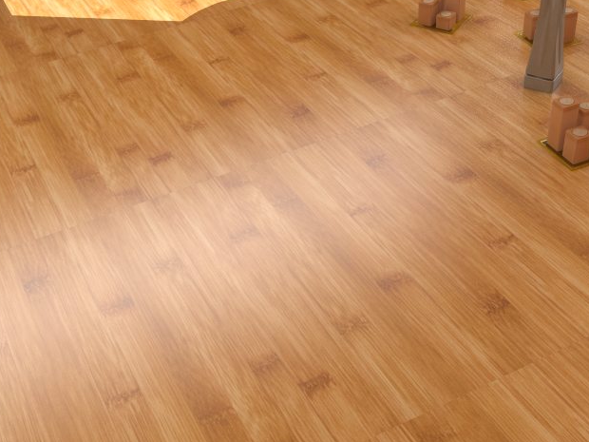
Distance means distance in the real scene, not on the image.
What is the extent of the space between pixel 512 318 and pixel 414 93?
0.85 m

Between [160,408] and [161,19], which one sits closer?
[160,408]

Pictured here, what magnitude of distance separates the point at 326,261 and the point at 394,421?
0.43 m

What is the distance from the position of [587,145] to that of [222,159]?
0.86 m

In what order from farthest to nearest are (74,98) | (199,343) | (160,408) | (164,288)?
(74,98), (164,288), (199,343), (160,408)

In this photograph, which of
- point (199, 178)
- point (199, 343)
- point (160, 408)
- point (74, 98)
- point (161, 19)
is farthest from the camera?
point (161, 19)

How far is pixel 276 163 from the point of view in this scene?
2048 mm

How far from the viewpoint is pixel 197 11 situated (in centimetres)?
275

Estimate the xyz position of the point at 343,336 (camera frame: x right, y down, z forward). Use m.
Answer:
(0.09, 0.22, 1.59)

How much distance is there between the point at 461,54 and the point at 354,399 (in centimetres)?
126

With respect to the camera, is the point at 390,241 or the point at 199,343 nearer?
the point at 199,343

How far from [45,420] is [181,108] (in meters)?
1.04

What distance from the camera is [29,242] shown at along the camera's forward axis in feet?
6.16

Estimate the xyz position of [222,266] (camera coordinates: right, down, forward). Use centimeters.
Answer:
(-15, 10, 177)

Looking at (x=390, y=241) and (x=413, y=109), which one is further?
(x=413, y=109)

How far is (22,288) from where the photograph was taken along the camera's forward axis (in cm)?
176

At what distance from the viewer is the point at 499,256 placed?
1.73m

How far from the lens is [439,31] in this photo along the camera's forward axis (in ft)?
8.23

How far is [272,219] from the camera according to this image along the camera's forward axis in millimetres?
1881

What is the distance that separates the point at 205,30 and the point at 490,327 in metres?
1.47

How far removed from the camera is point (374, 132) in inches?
83.5

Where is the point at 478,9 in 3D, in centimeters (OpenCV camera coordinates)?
(56, -65, 261)

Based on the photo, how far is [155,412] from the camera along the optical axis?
148 cm
